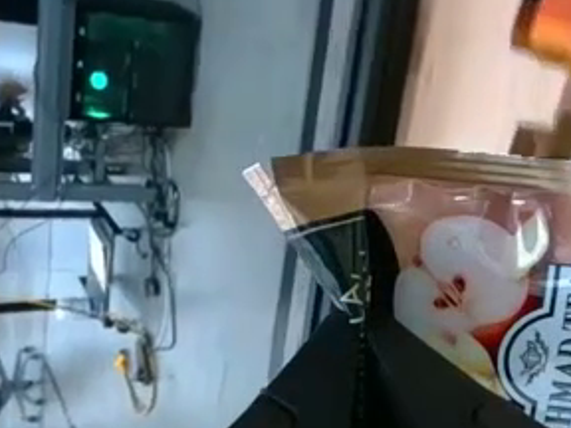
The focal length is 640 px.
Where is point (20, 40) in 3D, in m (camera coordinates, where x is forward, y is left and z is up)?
(3.249, 1.312, 0.860)

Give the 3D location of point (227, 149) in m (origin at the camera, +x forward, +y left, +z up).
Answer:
(2.405, 0.214, 0.237)

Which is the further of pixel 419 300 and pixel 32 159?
pixel 32 159

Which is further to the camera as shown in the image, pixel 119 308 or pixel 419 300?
pixel 119 308

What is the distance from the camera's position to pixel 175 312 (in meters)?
2.864

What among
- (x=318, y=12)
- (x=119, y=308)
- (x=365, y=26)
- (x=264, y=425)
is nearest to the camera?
(x=264, y=425)

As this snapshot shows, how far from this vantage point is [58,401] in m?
4.297

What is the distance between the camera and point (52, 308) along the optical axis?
136.02 inches

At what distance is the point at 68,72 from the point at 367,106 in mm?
2447

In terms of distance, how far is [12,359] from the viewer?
434.8cm

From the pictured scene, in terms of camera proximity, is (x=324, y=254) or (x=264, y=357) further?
(x=264, y=357)

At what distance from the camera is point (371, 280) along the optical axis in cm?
9.8

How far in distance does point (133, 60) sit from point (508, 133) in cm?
249.1

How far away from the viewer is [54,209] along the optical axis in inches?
125.76

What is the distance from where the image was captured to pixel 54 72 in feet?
8.376

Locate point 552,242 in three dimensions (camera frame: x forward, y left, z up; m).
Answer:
(0.093, -0.039, -0.004)

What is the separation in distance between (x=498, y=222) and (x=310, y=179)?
2.9 cm

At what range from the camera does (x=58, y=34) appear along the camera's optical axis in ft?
8.278

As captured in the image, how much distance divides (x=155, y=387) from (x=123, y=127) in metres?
1.239

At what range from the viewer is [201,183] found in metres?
2.610

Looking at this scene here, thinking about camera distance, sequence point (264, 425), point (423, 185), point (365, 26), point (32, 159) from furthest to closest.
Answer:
point (32, 159) > point (365, 26) > point (423, 185) > point (264, 425)

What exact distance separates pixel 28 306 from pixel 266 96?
197.8 centimetres

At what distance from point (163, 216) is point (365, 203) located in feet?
9.582
